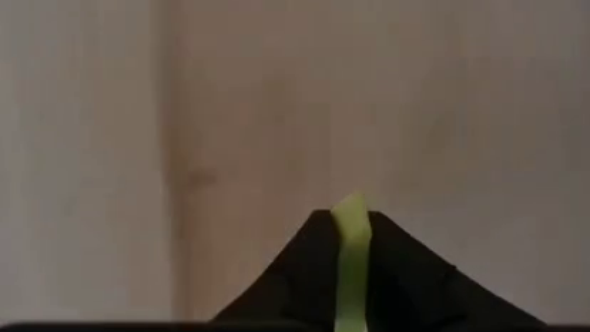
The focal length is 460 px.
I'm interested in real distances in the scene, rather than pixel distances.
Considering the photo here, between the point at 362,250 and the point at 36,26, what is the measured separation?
10.2 centimetres

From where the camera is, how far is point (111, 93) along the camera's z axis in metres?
0.126

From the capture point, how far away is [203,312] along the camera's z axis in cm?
14.6

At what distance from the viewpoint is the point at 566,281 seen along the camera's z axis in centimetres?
12.9

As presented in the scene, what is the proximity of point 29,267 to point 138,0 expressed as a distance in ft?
0.299

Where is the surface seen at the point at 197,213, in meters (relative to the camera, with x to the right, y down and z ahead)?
(-0.028, 0.014, 0.135)

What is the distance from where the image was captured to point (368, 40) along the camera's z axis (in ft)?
0.373

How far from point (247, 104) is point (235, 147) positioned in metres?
0.012

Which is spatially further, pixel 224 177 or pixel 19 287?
pixel 19 287

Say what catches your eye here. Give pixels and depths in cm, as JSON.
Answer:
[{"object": "thin yellow flat eraser", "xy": [349, 282], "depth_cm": 9.2}]

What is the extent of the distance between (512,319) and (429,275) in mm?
16

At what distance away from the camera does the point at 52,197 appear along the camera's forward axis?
13.8cm

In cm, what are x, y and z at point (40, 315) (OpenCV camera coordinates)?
(-8.3, 4.9, 15.3)

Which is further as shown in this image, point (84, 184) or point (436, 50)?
point (84, 184)

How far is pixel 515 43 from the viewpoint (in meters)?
0.110

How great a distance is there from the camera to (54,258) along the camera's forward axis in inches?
5.73

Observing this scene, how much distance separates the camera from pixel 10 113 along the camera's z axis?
0.131 m

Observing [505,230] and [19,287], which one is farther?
[19,287]
